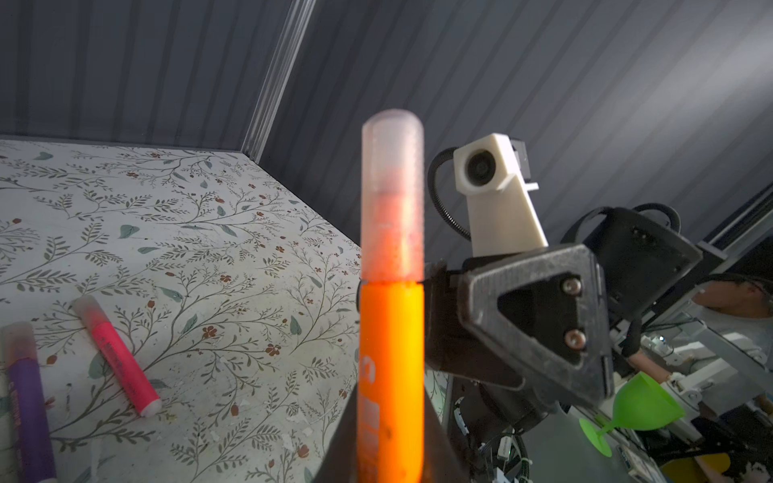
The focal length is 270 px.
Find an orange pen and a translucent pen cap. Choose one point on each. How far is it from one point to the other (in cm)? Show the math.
Orange pen: pixel (390, 389), depth ≈ 5.7 cm
Translucent pen cap: pixel (398, 265), depth ≈ 6.0 cm
Gap in the image plane ≈ 2.4 cm
Depth gap = 6.0 - 5.7 = 0.3 cm
Total distance = √(gap in the image plane² + depth gap²) = √(2.4² + 0.3²) = 2.4 cm
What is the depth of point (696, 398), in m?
0.833
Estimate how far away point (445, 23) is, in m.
0.581
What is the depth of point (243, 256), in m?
0.443
